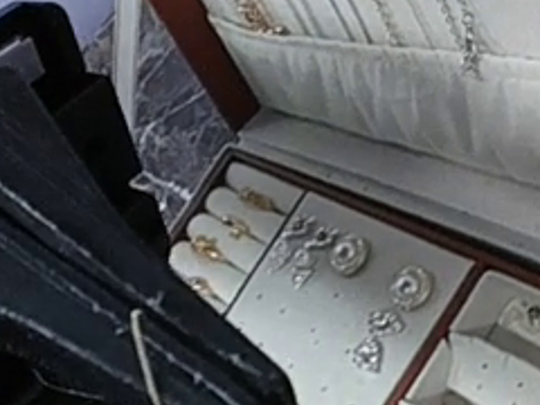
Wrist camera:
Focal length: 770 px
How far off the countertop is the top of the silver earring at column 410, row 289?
6.3cm
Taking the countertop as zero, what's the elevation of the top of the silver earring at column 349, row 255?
6.2cm
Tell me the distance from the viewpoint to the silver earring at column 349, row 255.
27.2cm
